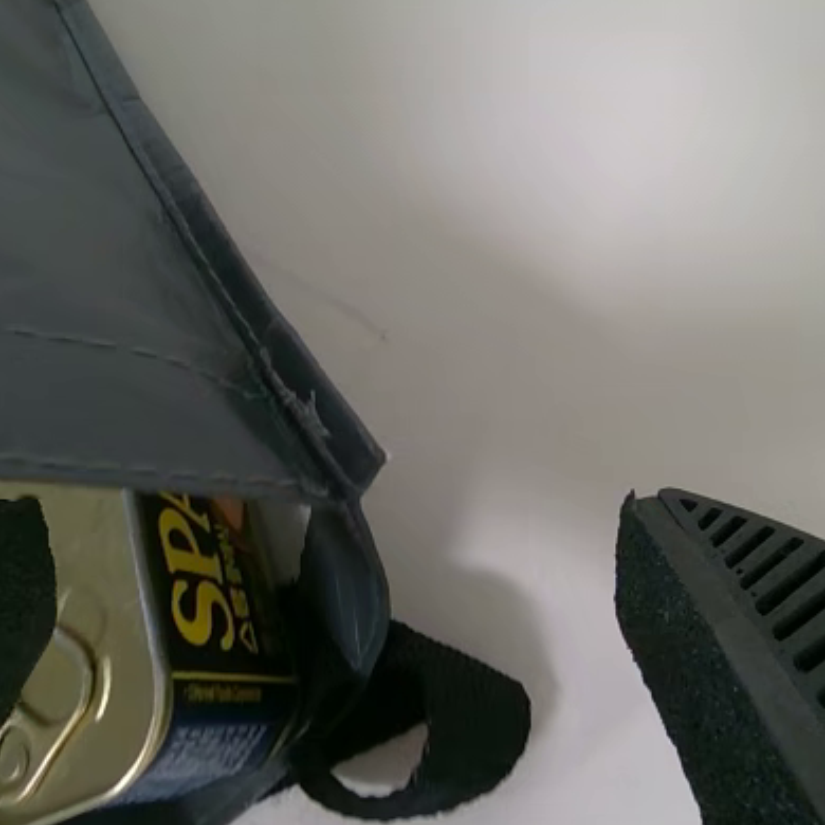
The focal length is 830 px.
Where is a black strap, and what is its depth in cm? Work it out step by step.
Location: (470, 707)
Endpoints: (371, 819), (475, 660)
Span in pixels = sqrt((475 - 371)**2 + (819 - 660)**2) = 190 px
True span ~ 3.8 cm
Depth = focal length * true span / span in pixels = 830 * 3.8 / 190 = 16.6 cm
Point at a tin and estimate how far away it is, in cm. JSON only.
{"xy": [161, 692], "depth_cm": 14.7}
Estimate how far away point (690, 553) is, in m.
0.10
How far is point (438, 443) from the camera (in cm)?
18.6
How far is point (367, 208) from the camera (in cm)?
20.9
